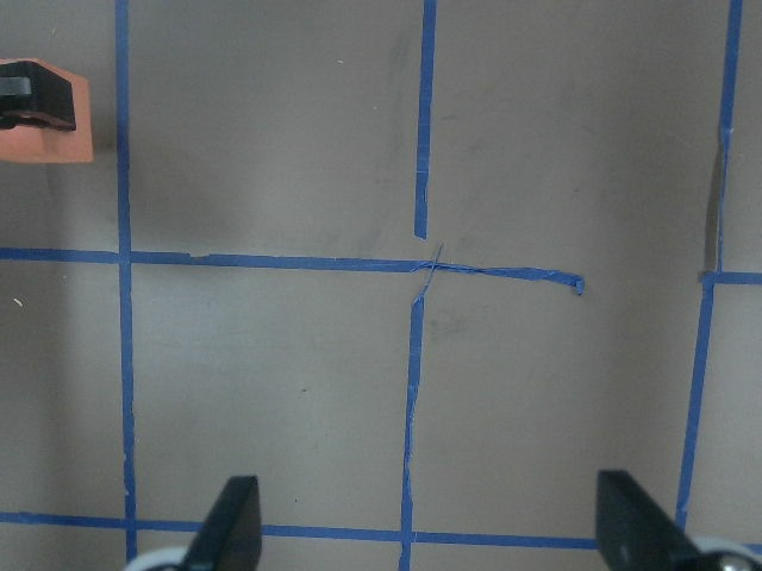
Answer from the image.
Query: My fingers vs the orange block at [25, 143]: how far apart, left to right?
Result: left by 26.3cm
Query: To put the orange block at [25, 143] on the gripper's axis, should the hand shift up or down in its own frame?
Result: up
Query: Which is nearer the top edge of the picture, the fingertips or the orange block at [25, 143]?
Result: the orange block at [25, 143]
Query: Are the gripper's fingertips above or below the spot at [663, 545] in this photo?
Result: above
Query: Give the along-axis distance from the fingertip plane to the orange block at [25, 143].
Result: 23.5cm
